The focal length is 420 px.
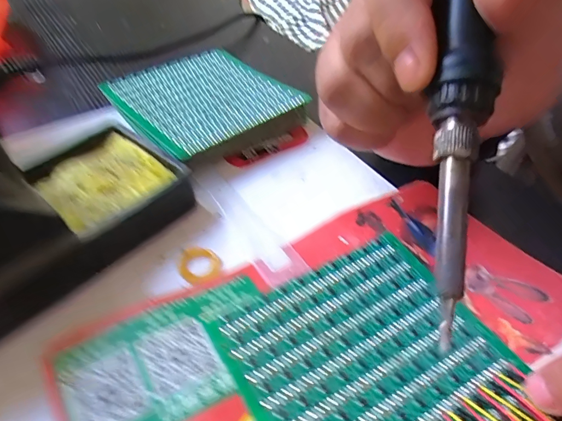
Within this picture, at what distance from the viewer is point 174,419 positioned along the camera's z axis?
0.449 ft

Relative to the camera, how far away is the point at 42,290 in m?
0.167

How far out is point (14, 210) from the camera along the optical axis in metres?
0.150

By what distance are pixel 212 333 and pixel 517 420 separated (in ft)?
0.353

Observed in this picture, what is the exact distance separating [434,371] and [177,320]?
0.318ft

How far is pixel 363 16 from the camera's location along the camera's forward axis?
141 millimetres

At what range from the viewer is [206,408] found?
0.141m

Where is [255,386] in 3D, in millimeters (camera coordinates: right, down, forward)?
(-9, 60, 144)

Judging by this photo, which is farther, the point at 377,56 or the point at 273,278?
the point at 273,278

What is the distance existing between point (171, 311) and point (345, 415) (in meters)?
0.075

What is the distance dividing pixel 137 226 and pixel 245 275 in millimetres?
55

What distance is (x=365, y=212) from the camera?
20.8cm

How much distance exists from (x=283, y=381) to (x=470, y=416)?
6.3cm

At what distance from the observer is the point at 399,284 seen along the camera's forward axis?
0.585 feet

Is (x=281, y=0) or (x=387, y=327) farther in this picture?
(x=281, y=0)

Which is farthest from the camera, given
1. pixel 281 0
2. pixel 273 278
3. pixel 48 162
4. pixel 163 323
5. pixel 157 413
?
pixel 281 0

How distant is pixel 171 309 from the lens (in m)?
0.165

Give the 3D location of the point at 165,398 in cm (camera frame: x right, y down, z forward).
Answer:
(-3.9, 6.4, 14.1)

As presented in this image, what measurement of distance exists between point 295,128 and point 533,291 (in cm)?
15.7

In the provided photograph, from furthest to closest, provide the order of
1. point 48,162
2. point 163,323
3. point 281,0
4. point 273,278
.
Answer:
point 281,0 > point 48,162 > point 273,278 > point 163,323

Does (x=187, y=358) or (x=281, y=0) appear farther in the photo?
(x=281, y=0)

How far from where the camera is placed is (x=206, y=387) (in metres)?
0.145

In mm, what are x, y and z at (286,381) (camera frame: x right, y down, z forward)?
(2, 59, 146)
